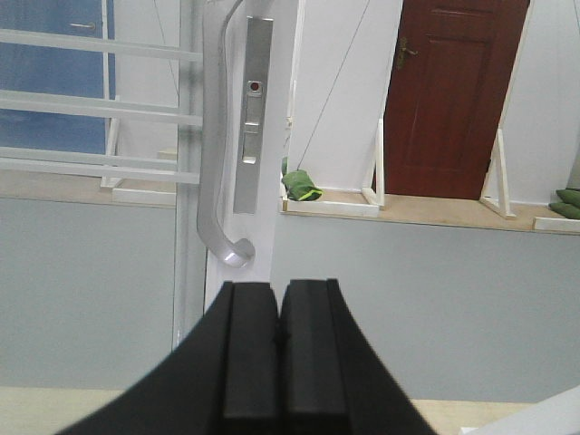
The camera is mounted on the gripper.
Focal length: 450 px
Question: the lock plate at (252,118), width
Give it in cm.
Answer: 2.5 cm

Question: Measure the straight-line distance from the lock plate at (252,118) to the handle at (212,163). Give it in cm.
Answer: 7.0 cm

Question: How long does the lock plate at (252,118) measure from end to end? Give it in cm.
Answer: 21.6 cm

